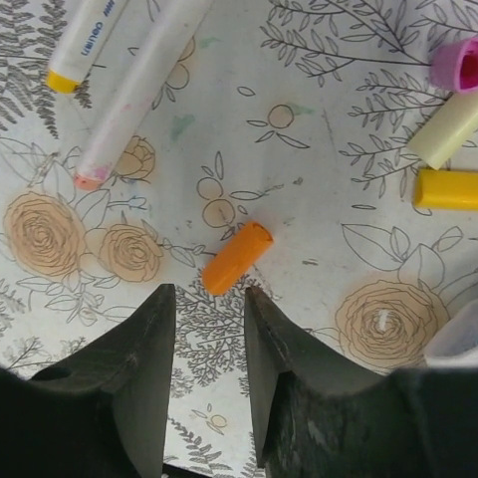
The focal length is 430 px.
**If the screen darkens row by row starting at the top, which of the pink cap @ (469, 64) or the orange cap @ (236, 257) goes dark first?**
the pink cap

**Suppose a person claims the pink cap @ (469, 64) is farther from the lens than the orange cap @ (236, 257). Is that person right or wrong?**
wrong

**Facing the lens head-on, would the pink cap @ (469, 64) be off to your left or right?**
left

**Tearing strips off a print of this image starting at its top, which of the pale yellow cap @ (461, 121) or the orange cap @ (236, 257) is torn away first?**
the pale yellow cap

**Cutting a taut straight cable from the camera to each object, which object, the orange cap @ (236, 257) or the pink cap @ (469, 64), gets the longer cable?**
the orange cap

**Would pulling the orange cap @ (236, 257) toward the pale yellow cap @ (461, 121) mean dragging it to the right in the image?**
yes

